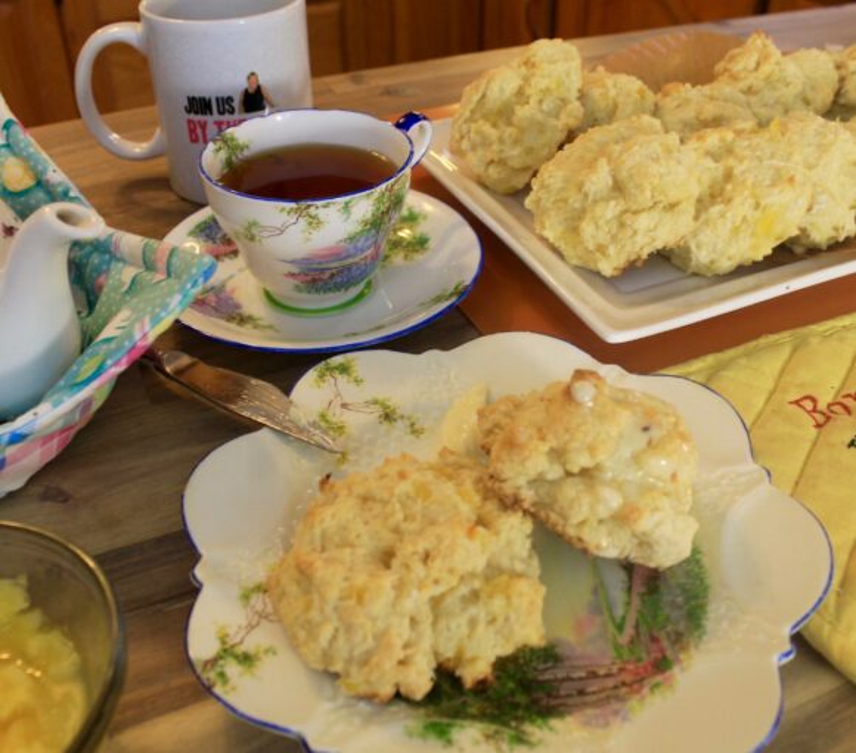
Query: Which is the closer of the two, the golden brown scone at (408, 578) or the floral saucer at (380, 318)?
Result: golden brown scone
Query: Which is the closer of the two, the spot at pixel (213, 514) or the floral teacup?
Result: spot at pixel (213, 514)
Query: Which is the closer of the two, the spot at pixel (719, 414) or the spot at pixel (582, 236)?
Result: spot at pixel (719, 414)
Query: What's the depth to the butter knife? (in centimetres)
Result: 51.6
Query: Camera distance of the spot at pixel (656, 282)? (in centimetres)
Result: 57.3
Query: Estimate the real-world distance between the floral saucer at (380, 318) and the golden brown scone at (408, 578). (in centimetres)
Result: 17.8
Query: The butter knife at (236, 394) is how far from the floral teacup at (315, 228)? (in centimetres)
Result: 7.9
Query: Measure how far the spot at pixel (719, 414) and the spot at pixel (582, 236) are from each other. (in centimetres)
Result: 11.2
